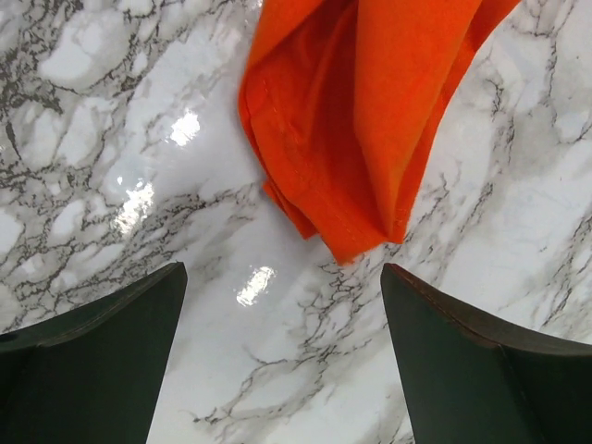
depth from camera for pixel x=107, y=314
9.3cm
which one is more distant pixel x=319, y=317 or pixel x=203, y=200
pixel x=319, y=317
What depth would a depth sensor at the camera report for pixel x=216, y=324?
19.6cm
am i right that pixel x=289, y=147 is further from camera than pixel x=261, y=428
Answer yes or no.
no
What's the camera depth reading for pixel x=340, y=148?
16.6cm
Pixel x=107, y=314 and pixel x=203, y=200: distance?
9.0cm
